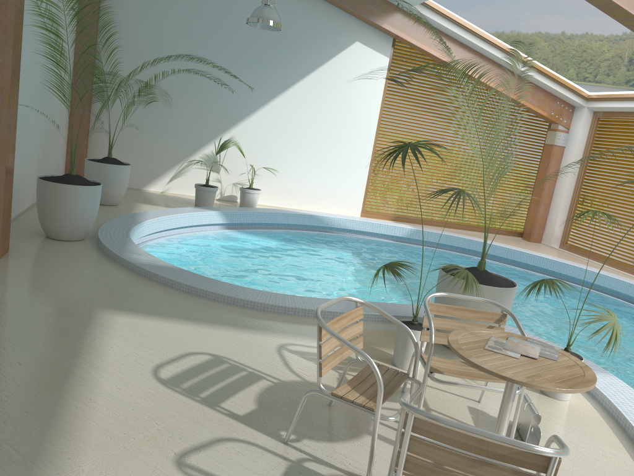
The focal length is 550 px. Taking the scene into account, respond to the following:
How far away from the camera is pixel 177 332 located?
408 cm

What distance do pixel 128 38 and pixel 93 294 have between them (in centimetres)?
664

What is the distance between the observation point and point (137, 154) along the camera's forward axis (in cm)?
1016

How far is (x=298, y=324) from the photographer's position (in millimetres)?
4686

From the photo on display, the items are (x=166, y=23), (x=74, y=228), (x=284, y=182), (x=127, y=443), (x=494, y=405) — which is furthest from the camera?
(x=284, y=182)

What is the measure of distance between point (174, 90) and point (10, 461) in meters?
8.60

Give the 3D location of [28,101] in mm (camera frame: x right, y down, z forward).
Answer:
(-3488, -1652, 6645)

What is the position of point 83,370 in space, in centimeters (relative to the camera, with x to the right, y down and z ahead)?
(-140, 80, 329)

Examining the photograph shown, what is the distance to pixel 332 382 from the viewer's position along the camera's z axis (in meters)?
3.71

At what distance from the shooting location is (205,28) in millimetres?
9962

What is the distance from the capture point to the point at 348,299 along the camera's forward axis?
3.16 meters

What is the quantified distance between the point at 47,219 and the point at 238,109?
5.27 m

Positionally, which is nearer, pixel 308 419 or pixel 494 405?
pixel 308 419

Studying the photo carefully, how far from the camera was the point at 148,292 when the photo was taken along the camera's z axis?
483 cm

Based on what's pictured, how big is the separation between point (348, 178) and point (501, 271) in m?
3.55

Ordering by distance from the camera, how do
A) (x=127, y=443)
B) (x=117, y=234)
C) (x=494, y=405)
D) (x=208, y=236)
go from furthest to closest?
(x=208, y=236) > (x=117, y=234) > (x=494, y=405) > (x=127, y=443)

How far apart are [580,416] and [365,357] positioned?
213cm

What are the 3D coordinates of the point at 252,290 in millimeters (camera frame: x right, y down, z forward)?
(-598, 494, 5122)

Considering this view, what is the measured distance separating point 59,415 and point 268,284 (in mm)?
3871

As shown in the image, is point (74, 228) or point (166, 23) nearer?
point (74, 228)

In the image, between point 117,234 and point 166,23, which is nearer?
point 117,234

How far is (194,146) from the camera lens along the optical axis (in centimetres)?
1038

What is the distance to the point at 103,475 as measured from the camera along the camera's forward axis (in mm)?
2416
